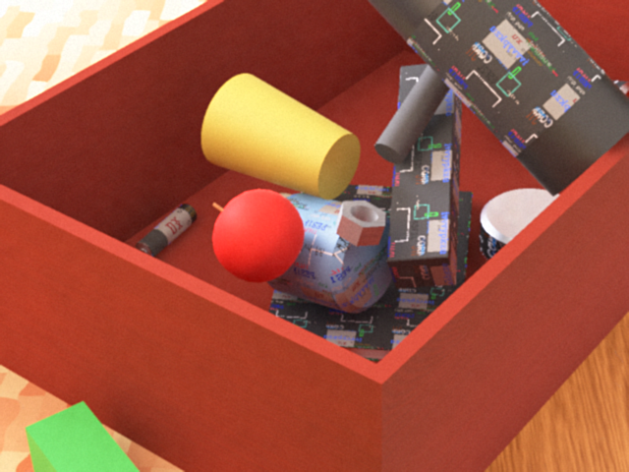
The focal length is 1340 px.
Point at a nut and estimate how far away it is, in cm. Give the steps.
Location: (361, 223)
Edge pixels: (338, 216), (382, 230)
Apparent span = √((382 − 338)² + (230 − 216)²) = 46 px
Actual span ≈ 3.3 cm
Distance = focal length × actual span / apparent span = 1340 × 3.3 / 46 = 96.1 cm
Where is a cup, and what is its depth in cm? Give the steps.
Location: (277, 140)
Edge pixels: (208, 107), (351, 178)
Apparent span = √((351 − 208)² + (178 − 107)²) = 160 px
Actual span ≈ 12.3 cm
Distance = focal length × actual span / apparent span = 1340 × 12.3 / 160 = 103.0 cm
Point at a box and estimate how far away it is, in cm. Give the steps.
Location: (427, 197)
Edge pixels: (392, 187), (458, 189)
Apparent span = √((458 − 392)² + (189 − 187)²) = 66 px
Actual span ≈ 5.3 cm
Distance = focal length × actual span / apparent span = 1340 × 5.3 / 66 = 107.6 cm
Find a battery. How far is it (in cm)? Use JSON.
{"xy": [167, 230], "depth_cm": 113.1}
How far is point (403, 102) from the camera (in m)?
1.04
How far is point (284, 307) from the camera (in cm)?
104.9
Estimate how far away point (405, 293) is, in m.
1.06
